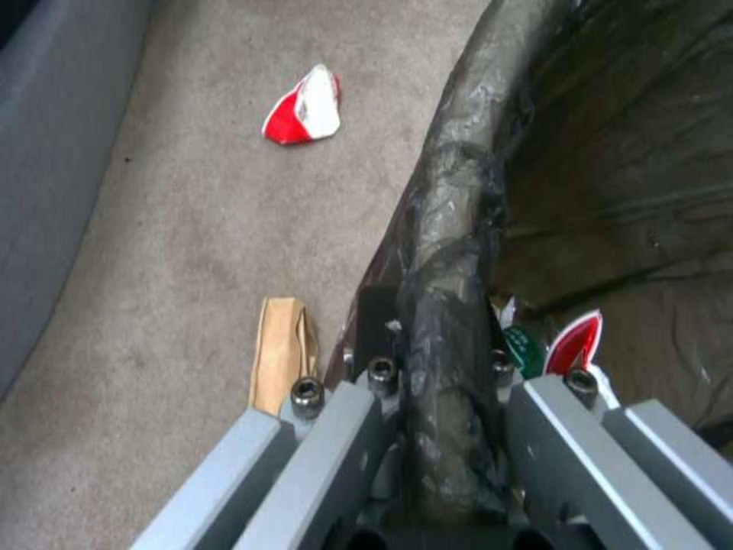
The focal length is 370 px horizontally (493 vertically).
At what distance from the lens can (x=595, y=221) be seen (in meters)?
0.251

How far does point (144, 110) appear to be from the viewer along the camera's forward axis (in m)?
0.710

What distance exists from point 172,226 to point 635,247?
605mm

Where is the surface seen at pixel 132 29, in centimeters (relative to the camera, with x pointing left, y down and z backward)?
(46.3, -37.1, -72.9)

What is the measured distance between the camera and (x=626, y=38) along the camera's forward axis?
16.8cm

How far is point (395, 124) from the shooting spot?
26.98 inches

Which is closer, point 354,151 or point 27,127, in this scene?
point 27,127

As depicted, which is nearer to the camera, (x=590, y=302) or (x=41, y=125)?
(x=590, y=302)

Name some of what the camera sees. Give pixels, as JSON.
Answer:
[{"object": "dark liner", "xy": [450, 252]}]

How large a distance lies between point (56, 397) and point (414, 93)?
67.5 cm

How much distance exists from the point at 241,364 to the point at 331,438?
0.455 meters

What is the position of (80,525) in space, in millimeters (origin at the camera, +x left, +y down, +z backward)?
(331, 214, -427)

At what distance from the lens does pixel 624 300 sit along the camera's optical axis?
27.9 centimetres

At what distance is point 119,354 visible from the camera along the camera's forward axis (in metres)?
0.511

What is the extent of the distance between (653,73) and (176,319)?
0.555m

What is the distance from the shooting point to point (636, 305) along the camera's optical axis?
278 millimetres

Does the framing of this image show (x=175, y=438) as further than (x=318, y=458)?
Yes

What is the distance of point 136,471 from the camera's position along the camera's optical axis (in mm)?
451
